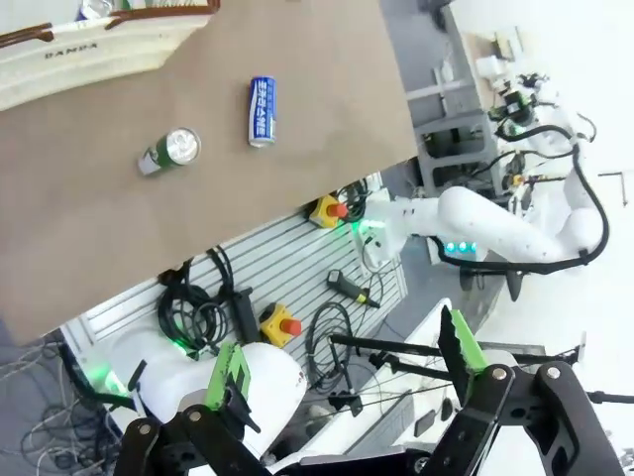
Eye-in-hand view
> Guess how far point (44,310) is from the lens. In millimetres, please. No need to be exact. Answer in JSON.
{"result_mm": 411}
> More than 6500mm between the camera and point (568,78)? Answer in JSON.
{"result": false}
> Which sits closer to the camera, point (265,97) or point (366,229), in this frame? Answer in JSON.
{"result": "point (265,97)"}
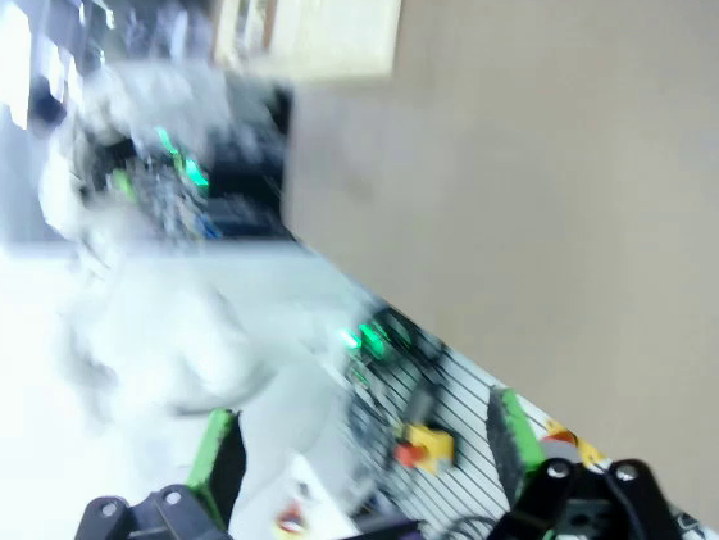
> Guess how far point (564,385) is from the lens. In millimetres, please. No need to be exact. Answer in JSON.
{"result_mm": 435}
> More than 500mm between the camera and point (360,341)? Answer in JSON.
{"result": true}
> Which sits closer to the camera, point (574,408) or point (12,291), in this frame? Answer in JSON.
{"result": "point (574,408)"}
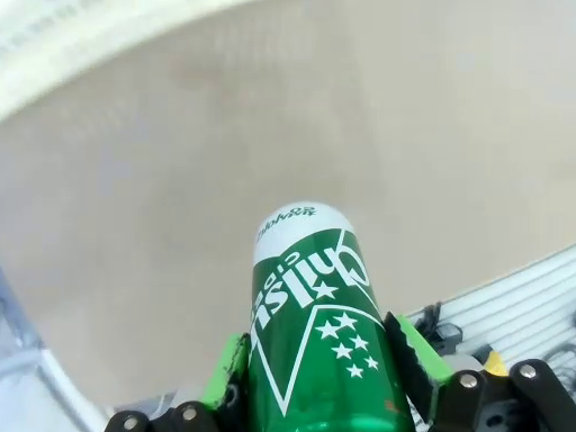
> Guess how far point (77,363) is from the lens. In millimetres, please. No need to be exact. Answer in JSON.
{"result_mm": 390}
> More than 800mm between the camera and point (451,17)? Answer in JSON.
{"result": false}
> Which sits closer to the camera, point (11,357) or point (26,87), in this frame? Answer in JSON.
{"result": "point (26,87)"}
